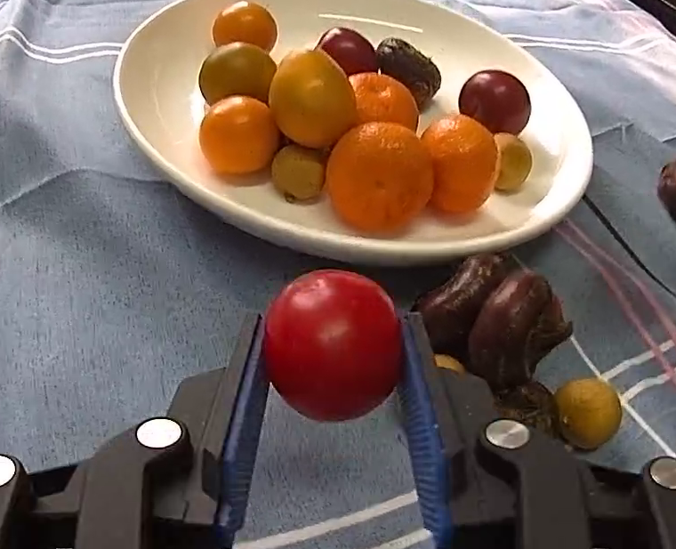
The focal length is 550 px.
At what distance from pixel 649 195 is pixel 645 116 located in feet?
0.398

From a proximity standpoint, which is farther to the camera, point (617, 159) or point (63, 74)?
point (617, 159)

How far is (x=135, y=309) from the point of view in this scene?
0.647 feet

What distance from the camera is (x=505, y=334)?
163mm

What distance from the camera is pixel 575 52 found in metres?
0.435

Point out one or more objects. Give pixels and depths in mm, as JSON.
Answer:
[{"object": "red tomato", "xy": [333, 344], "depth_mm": 106}, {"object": "white plate", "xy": [160, 76], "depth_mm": 269}, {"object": "small yellow fruit", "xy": [587, 414], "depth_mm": 177}]

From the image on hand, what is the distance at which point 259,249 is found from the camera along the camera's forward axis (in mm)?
223

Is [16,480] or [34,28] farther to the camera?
[34,28]

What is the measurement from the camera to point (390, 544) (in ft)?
0.517

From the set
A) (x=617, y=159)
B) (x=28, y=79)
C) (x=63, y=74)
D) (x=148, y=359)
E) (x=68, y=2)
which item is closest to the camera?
(x=148, y=359)

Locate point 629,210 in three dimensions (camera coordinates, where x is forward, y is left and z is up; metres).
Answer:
(0.282, -0.168, 0.032)

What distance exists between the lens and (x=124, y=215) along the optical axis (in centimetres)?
21.5

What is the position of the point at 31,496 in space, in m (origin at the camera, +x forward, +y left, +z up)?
(0.069, 0.046, -0.036)

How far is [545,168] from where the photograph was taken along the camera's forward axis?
0.274 meters

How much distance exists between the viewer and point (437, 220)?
24.5 centimetres

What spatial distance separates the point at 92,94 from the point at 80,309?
0.148m

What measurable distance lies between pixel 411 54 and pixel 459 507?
0.268 meters

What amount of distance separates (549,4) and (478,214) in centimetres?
39.1
